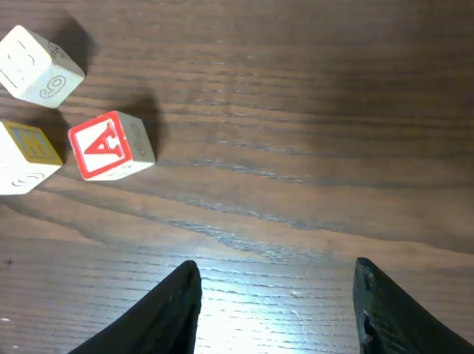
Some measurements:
the red-edged block side relative to gripper (left/right) ... Left.
the red-edged block forward separation from the jaw tips along the gripper's pointing direction ... 9.1 cm.
